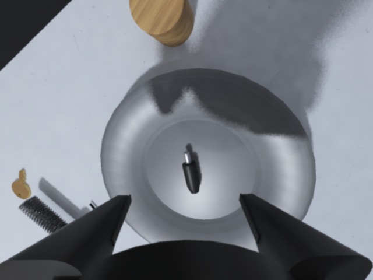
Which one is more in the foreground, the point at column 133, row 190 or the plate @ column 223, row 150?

plate @ column 223, row 150

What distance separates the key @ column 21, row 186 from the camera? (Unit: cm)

21.8

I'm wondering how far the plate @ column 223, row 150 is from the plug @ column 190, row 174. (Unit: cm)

3.5

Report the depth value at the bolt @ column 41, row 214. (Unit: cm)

19.5

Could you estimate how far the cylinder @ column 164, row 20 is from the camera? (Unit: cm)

9.9

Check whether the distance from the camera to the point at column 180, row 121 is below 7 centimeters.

Nope.

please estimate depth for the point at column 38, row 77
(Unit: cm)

16.9

